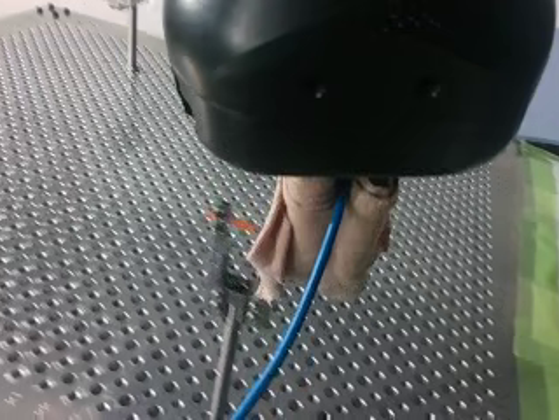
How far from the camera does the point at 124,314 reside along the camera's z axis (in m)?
0.39

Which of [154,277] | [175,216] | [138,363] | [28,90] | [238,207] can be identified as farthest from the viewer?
[28,90]

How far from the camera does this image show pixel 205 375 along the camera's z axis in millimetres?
357

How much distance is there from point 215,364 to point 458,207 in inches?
14.22

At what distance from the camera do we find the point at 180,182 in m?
0.55

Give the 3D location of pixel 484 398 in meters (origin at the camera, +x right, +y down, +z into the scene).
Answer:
(0.149, 0.136, 0.377)

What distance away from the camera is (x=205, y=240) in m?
0.48

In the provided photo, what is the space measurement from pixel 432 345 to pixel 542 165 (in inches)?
17.56

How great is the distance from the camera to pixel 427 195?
614 millimetres

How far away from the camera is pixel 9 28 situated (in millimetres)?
820

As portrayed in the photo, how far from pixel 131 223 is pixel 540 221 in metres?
0.45

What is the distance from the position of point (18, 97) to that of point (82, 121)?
9.4cm

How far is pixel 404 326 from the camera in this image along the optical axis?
425 mm

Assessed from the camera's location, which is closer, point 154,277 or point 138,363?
point 138,363

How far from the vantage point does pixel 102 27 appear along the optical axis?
0.90 m

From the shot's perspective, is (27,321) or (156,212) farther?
(156,212)

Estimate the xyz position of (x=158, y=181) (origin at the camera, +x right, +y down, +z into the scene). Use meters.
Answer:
(-0.123, -0.029, 0.544)
